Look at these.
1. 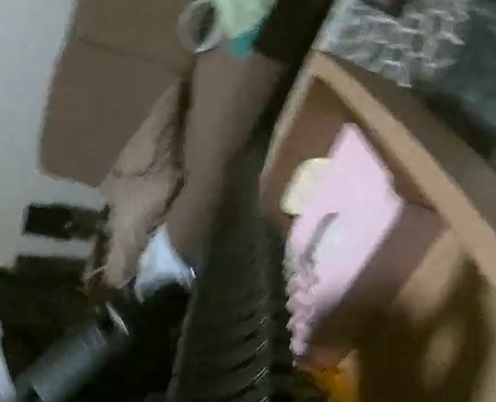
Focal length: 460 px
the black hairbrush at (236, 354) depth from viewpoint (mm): 110
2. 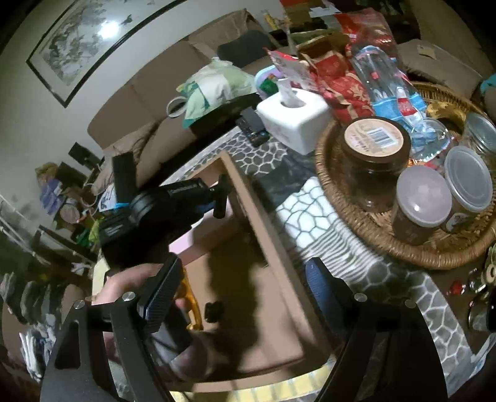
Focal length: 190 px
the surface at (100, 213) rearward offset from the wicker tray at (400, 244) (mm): 965
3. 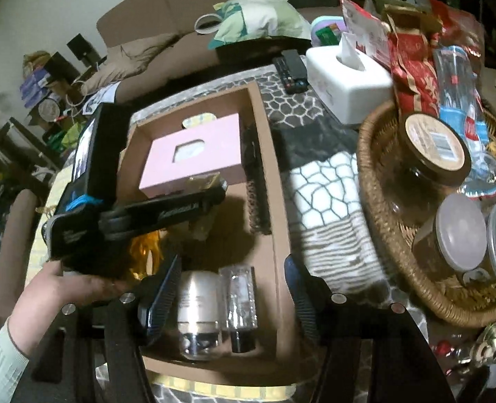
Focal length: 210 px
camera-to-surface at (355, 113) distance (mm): 277
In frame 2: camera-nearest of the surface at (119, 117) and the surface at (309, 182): surface at (309, 182)
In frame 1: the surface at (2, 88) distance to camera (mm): 1886
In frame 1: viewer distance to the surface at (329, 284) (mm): 330
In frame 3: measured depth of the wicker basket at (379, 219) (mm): 165
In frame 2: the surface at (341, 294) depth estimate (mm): 72
